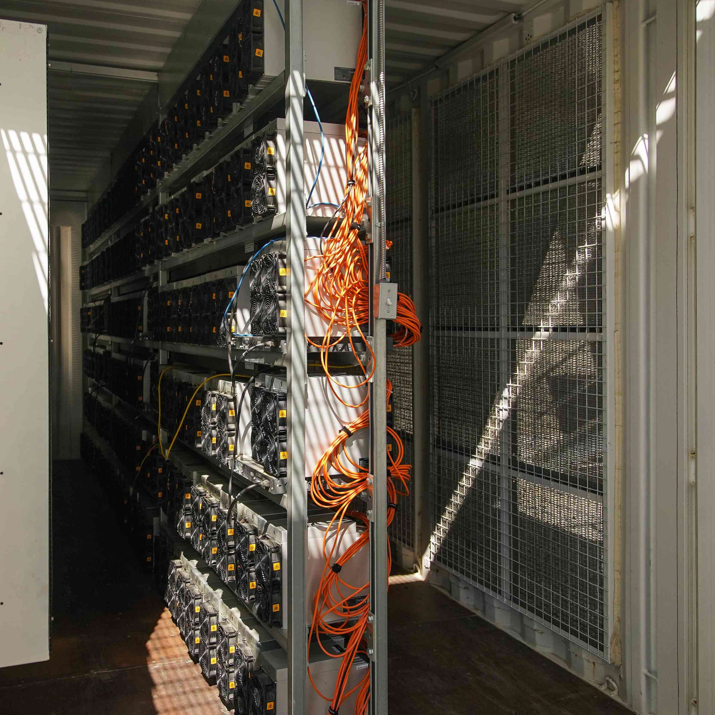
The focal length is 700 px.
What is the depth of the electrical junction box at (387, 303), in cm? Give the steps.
Opposite edges: (385, 282), (384, 319)
Physical span ≈ 15.4 cm
Span in the image = √((385 - 384)² + (319 - 282)²) = 37 px
Depth = focal length · physical span / span in the image = 700 · 15.4 / 37 = 291.4 cm
